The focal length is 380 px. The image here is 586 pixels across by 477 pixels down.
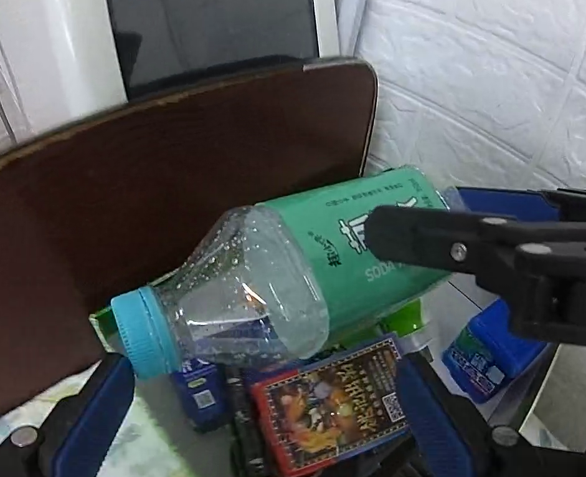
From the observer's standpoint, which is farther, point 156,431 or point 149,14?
point 156,431

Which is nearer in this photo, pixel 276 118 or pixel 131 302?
pixel 131 302

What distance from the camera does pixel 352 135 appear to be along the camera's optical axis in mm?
286

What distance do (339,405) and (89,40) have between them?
0.228 meters

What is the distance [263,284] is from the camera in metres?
0.112

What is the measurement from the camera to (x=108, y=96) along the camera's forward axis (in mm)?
170

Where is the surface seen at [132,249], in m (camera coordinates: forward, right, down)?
(0.188, -0.084, 0.005)

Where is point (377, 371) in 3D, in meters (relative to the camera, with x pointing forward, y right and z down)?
(0.196, 0.047, 0.072)

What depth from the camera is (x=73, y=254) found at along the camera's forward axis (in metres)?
0.161

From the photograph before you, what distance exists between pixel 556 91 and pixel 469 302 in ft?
0.637

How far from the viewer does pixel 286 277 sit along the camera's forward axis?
11.3cm

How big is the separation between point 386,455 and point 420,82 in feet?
0.875

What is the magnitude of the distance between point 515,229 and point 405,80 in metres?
0.243

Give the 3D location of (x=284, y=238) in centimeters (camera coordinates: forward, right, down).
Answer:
(11.7, -0.2, 0.0)

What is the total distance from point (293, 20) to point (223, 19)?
0.062 m

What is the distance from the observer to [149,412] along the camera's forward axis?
0.206m

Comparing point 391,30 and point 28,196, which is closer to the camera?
point 28,196

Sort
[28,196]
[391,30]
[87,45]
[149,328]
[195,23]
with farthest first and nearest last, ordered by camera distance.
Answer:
[391,30]
[195,23]
[87,45]
[28,196]
[149,328]

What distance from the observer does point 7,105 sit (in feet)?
1.144

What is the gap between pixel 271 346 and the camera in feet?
0.358

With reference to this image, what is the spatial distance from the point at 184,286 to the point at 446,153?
0.823ft

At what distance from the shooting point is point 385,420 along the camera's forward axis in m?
0.181

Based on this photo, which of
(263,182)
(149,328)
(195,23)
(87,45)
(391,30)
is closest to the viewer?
(149,328)
